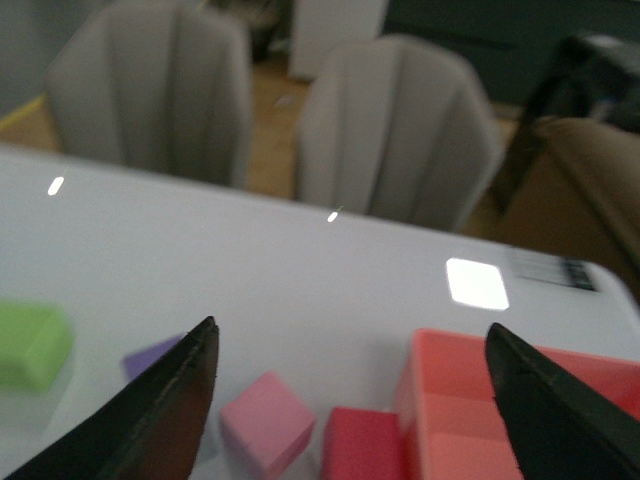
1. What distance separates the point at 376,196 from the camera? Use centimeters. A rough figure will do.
roughly 98 cm
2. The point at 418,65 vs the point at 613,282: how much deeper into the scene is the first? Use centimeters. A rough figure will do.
roughly 17 cm
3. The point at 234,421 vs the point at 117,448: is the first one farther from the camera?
yep
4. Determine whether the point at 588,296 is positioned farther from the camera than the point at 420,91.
nope
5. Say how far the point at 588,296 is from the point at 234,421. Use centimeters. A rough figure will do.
roughly 63 cm
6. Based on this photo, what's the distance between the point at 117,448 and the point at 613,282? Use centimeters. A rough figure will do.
roughly 87 cm
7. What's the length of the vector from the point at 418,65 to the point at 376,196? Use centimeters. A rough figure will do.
roughly 31 cm
